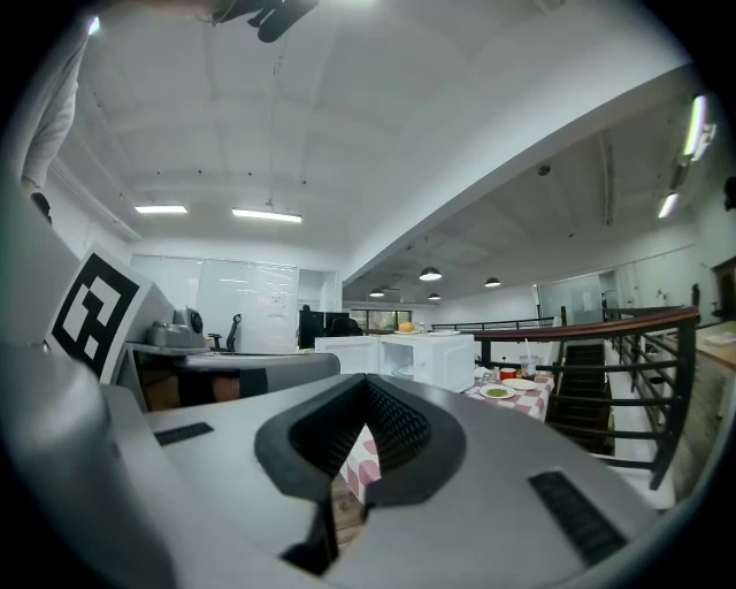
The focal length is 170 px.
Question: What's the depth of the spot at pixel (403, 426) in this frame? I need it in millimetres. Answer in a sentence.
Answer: The camera is separated from the spot at pixel (403, 426) by 70 millimetres.

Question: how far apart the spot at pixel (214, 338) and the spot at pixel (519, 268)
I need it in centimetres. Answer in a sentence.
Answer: Measured in 3D, the distance from the spot at pixel (214, 338) to the spot at pixel (519, 268) is 738.3 centimetres.

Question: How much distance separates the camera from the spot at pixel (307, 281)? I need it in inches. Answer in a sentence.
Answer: The estimated depth of the spot at pixel (307, 281) from the camera is 161.1 inches.

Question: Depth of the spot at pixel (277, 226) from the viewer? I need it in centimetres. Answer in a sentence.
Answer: The range from the camera to the spot at pixel (277, 226) is 361.7 centimetres.

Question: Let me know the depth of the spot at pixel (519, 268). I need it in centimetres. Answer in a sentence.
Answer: The camera is separated from the spot at pixel (519, 268) by 402.0 centimetres.

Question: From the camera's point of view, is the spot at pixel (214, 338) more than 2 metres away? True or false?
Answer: True

